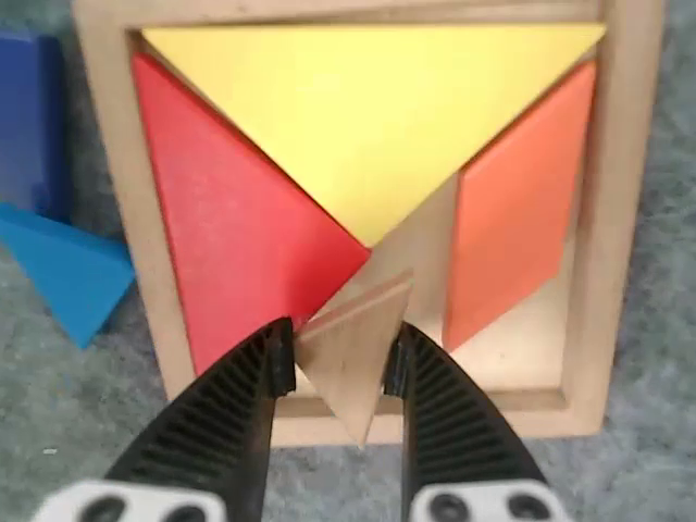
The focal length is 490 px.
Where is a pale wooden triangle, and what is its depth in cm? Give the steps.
Location: (353, 321)
Endpoints: (298, 332), (387, 358)
Apparent size = sqrt((387 - 298)^2 + (358 - 332)^2) = 93 px
Real size: about 2.5 cm
Distance from the camera = focal length * real size / apparent size = 490 * 2.5 / 93 = 13.2 cm
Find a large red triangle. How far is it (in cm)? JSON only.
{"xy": [228, 239], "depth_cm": 12.9}
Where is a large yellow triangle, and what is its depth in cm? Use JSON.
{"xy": [369, 119], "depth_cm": 11.8}
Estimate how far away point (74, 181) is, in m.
0.13
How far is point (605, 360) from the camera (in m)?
0.14
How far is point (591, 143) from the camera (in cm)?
12.3
